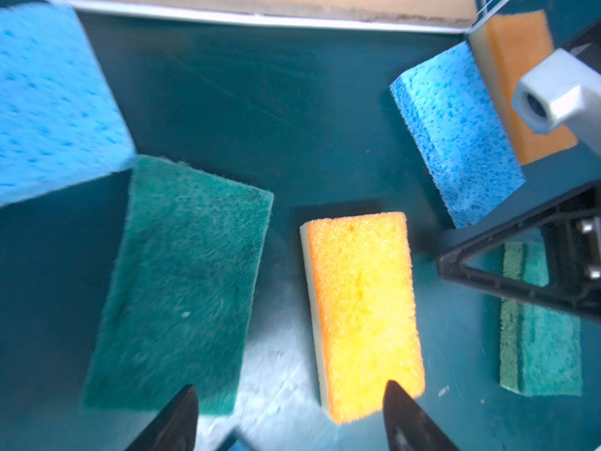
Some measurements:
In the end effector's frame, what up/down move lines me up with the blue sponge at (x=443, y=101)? 8.8 cm up
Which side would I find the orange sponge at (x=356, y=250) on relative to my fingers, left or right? right
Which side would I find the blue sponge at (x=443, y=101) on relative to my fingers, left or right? right
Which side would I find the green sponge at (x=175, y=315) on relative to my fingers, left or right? left
